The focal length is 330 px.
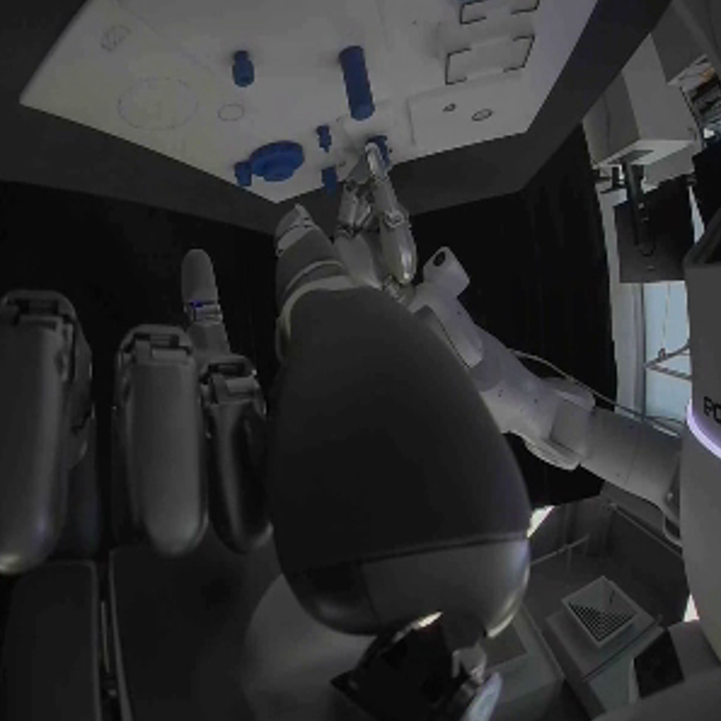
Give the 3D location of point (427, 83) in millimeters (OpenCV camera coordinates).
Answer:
(70, -191, 249)

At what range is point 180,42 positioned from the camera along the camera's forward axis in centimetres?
12.1

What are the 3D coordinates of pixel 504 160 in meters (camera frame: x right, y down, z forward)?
(0.257, -0.257, 0.497)

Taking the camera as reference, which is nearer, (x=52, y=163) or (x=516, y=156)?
(x=52, y=163)

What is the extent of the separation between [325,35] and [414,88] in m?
0.127

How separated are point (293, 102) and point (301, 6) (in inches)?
4.42

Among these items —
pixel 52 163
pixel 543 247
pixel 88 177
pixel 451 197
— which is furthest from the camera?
pixel 543 247

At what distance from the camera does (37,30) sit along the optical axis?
75 mm

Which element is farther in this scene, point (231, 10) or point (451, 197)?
point (451, 197)

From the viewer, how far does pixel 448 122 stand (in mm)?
318

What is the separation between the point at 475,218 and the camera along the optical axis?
1283 millimetres

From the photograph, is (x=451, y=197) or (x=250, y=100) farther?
(x=451, y=197)

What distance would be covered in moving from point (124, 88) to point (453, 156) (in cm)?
43.2

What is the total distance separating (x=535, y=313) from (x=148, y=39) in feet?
5.011

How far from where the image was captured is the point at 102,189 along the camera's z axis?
0.267m

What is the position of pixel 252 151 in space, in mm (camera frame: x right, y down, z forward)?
(-106, -176, 297)

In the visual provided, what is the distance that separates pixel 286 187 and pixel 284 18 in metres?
0.301

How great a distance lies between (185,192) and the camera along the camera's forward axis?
0.356 meters

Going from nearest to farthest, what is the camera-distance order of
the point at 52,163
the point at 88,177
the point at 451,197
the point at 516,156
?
the point at 52,163, the point at 88,177, the point at 516,156, the point at 451,197

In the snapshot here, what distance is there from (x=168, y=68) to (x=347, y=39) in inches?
4.66

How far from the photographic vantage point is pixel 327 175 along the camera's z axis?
1.292 ft

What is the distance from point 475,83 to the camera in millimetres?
251

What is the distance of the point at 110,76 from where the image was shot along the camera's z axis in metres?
0.130
